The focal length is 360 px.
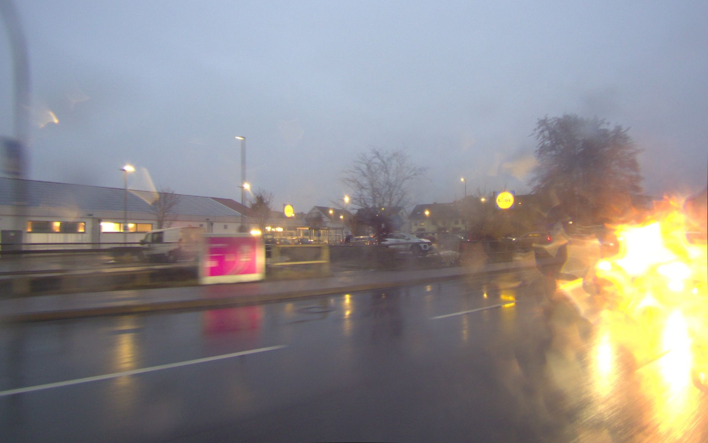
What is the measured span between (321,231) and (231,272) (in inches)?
1204

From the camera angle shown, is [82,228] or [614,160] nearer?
[82,228]

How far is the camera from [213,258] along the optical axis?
34.5ft

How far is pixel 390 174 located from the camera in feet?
77.9

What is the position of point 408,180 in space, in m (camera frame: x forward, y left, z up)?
(23.23, -3.31, 2.67)

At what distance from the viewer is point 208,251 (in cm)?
1042

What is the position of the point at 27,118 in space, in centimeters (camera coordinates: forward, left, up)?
(811, 736, 227)

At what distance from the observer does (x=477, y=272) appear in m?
14.4

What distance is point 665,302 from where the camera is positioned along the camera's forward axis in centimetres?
791

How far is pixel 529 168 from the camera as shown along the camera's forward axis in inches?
1937

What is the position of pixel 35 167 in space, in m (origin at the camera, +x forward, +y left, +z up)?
(8.35, 7.39, 1.26)

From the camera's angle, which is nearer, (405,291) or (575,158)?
(405,291)

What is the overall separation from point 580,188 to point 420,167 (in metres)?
30.8

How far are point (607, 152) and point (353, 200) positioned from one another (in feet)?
125

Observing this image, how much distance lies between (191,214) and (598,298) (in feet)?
138

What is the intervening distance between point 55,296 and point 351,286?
23.0ft

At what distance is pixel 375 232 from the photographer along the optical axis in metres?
23.2

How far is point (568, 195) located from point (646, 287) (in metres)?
44.4

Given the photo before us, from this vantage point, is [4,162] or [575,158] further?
[575,158]

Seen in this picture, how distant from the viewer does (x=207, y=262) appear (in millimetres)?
10418

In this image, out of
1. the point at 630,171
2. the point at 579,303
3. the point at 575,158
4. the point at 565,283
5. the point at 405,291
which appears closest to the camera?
the point at 579,303

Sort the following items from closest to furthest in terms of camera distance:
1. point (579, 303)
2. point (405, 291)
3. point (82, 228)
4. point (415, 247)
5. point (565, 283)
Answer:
point (579, 303), point (565, 283), point (405, 291), point (415, 247), point (82, 228)

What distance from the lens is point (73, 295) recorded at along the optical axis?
8339mm
